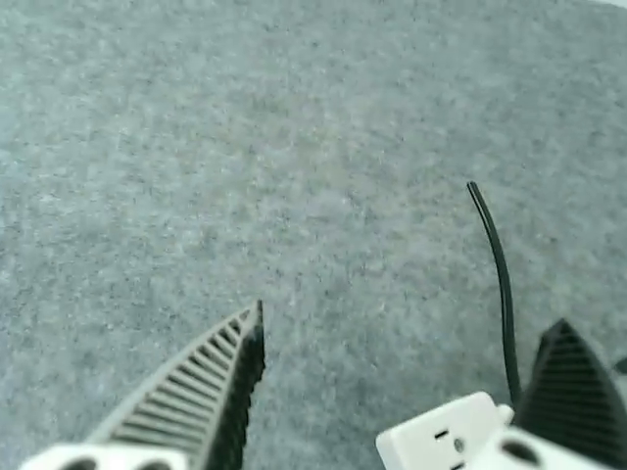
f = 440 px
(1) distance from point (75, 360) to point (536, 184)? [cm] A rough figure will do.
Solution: 25
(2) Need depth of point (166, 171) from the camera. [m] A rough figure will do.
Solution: 0.25
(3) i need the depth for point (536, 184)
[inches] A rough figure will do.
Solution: 10
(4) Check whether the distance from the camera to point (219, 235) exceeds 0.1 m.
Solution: yes
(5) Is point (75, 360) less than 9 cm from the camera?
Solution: no
